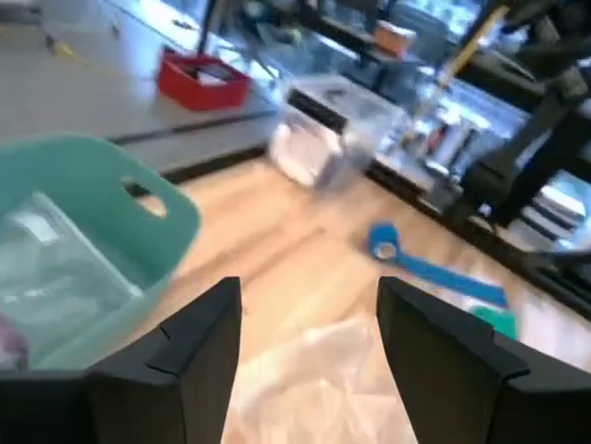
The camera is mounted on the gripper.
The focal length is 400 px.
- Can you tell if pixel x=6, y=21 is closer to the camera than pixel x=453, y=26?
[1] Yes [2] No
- 1
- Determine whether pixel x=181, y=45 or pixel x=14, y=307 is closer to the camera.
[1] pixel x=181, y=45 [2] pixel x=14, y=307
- 2
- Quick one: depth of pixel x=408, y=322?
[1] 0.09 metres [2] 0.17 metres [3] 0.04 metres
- 1
